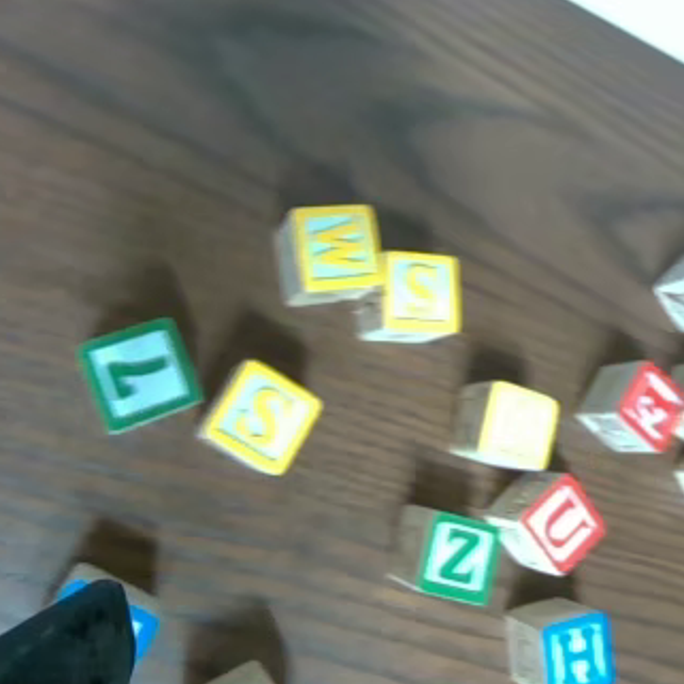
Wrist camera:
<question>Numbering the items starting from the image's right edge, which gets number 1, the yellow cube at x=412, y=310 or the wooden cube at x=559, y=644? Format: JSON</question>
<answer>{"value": "the wooden cube"}</answer>
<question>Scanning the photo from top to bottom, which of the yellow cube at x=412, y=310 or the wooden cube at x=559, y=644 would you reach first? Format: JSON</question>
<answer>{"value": "the yellow cube"}</answer>
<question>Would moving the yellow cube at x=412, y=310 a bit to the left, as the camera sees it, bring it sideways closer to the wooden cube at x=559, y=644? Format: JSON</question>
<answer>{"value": "no"}</answer>
